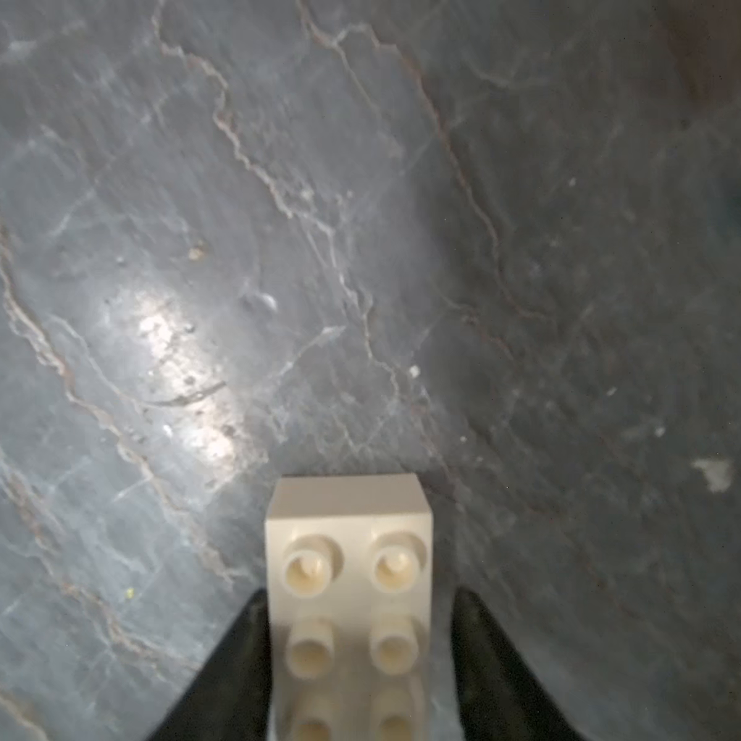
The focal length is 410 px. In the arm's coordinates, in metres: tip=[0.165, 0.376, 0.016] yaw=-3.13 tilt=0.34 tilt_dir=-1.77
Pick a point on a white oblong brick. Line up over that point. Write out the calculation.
White oblong brick: at (349, 563)
Spot straight below the gripper: (371, 607)
Offset right in the picture ≈ -0.006 m
Offset up in the picture ≈ 0.020 m
Picture right, in the arm's axes = (cos(yaw), sin(yaw)) = (cos(-3.13), sin(-3.13)) = (-1.000, -0.012)
Picture up, in the arm's axes = (-sin(yaw), cos(yaw)) = (0.012, -1.000)
Move = offset right * picture right + offset up * picture up = -0.006 * (-1.000, -0.012) + 0.020 * (0.012, -1.000) = (0.006, -0.020) m
Goal = tip + move = (0.165, 0.376) + (0.006, -0.020) = (0.171, 0.356) m
Distance to move = sqrt(0.006^2 + (-0.020)^2) = 0.021 m
Lined up to begin with (within 0.02 m)? 0.021 >= 0.02, so no
